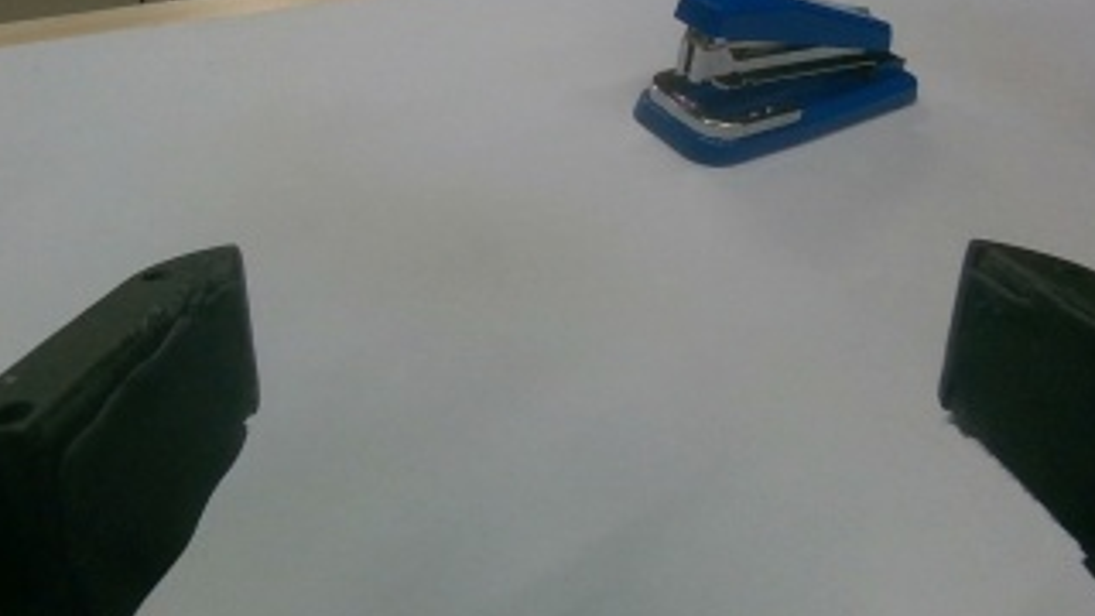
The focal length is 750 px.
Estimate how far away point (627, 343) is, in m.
0.22
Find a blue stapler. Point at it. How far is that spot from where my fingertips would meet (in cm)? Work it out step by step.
Where the fingertips would meet: at (587, 275), depth: about 11.4 cm
Blue stapler: at (788, 70), depth: about 31.2 cm
Forward = object depth - fingertip depth = 31.2 - 11.4 = 19.8 cm
Right of the fingertips: about 10.2 cm
Down from the fingertips: about -7.3 cm
Distance = sqrt(forward^2 + right^2 + down^2) = sqrt(19.8^2 + 10.2^2 + (-7.3)^2) = 23.4 cm
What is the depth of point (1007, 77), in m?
0.37
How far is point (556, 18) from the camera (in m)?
0.41
